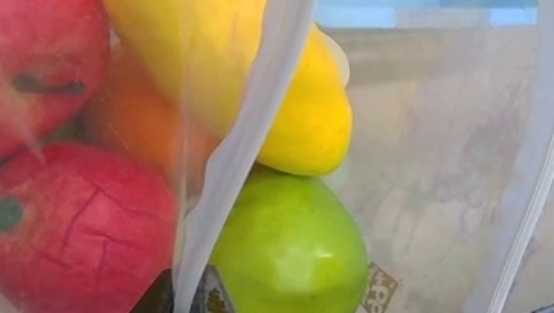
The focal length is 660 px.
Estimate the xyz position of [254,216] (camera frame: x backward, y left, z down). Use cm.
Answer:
(-23.1, 0.8, 2.1)

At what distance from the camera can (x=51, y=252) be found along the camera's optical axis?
18.9cm

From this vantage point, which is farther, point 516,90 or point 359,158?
point 516,90

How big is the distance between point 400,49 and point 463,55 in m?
0.069

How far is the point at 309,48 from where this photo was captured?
0.733ft

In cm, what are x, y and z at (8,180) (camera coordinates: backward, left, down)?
(-19.5, 8.3, 0.7)

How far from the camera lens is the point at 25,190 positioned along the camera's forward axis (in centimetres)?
19.3

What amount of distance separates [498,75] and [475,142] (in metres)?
0.059

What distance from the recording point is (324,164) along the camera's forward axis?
242 millimetres

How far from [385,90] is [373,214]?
8.7 cm

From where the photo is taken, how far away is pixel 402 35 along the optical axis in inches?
18.54

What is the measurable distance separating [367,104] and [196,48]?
27.9cm

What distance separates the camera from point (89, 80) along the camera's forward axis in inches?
7.81

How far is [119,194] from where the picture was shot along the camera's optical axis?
0.198 metres

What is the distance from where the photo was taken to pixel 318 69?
23.0 cm

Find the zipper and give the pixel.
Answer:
(267, 23)

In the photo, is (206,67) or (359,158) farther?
(359,158)
